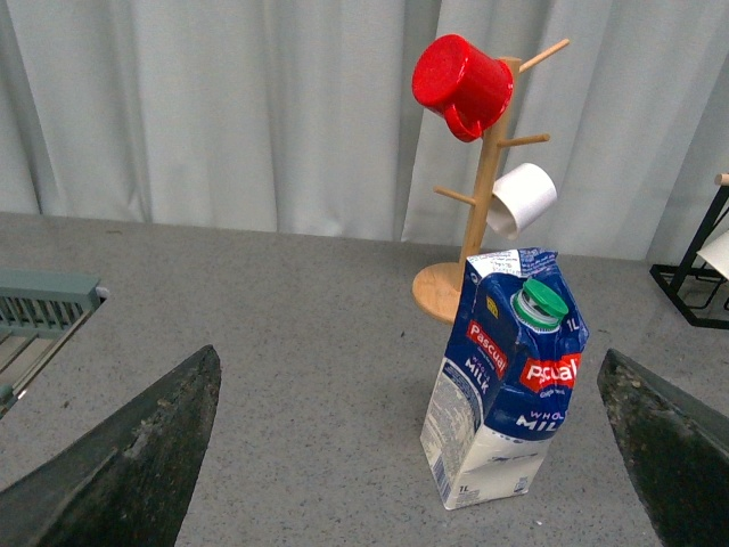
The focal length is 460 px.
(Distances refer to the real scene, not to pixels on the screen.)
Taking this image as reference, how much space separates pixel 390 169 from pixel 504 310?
0.42m

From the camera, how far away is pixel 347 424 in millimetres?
422

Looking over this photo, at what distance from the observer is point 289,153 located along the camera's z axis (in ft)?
2.17

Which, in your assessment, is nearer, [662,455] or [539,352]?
[662,455]

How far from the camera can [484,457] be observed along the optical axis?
1.025ft

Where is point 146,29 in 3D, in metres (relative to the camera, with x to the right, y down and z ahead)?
(-0.274, -0.318, 0.570)

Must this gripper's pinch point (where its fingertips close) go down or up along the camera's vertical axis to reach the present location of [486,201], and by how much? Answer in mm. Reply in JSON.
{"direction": "up", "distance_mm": 109}

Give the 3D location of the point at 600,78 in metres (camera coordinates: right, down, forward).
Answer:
(0.306, -0.261, 0.581)

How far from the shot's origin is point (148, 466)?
0.07 metres

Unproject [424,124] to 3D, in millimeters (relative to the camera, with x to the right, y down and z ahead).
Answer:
(81, -205, 599)

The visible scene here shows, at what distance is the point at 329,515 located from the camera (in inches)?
13.77

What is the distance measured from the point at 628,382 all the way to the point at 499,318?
0.623ft

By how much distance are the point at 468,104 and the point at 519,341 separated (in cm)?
24.7

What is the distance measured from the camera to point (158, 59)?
1.933ft

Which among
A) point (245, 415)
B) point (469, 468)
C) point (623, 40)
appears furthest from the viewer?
point (623, 40)

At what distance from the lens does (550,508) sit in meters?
0.37

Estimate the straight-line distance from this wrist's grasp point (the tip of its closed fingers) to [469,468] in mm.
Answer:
261

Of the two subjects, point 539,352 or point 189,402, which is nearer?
point 189,402

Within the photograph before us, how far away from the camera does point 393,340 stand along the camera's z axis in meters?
0.52

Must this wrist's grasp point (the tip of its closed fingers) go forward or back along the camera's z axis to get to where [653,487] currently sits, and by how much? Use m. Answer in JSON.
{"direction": "back", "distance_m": 0.018}

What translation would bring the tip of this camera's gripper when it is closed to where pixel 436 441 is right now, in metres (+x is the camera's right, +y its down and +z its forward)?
(0.051, 0.116, 0.277)

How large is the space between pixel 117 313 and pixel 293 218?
290mm

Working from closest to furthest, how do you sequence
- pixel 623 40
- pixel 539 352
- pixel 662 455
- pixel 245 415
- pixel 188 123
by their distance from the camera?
pixel 662 455
pixel 539 352
pixel 245 415
pixel 623 40
pixel 188 123

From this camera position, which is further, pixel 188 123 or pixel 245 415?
pixel 188 123

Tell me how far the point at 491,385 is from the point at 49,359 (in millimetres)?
444

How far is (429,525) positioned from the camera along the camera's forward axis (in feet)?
1.14

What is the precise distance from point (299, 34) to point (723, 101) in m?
0.57
